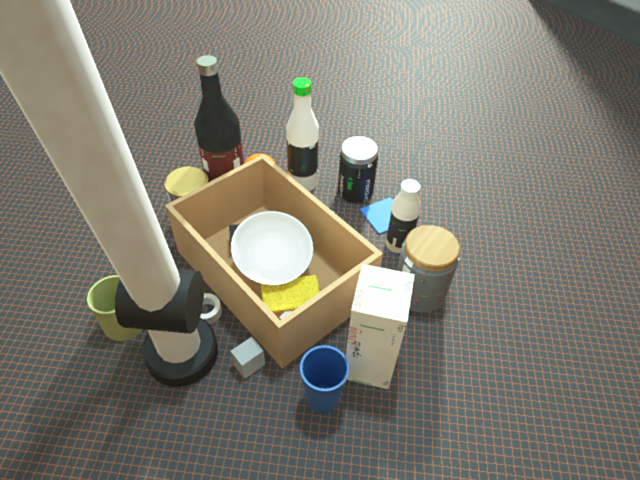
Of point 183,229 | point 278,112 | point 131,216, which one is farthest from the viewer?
point 278,112

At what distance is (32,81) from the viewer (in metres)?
0.364

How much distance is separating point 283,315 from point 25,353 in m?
0.401

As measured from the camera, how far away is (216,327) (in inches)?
32.88

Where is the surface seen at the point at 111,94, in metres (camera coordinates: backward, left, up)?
(-1.243, 0.500, 0.349)

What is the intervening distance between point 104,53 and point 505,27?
3.660 ft

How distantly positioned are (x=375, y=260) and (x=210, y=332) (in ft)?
0.898

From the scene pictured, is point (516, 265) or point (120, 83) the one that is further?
point (120, 83)

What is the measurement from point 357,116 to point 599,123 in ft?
1.850

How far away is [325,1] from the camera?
1.576 metres

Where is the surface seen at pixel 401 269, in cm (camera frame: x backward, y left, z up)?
(-81.7, -12.8, -4.7)

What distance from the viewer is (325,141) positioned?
45.06 inches

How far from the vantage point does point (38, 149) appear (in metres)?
1.108

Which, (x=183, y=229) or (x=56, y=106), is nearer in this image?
(x=56, y=106)

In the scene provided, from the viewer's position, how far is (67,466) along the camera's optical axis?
693mm

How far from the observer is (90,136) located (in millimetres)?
417

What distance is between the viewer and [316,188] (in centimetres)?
104.8

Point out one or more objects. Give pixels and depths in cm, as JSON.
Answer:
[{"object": "jar", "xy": [429, 265], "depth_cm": 76.6}, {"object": "box", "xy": [377, 324], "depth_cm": 64.7}]
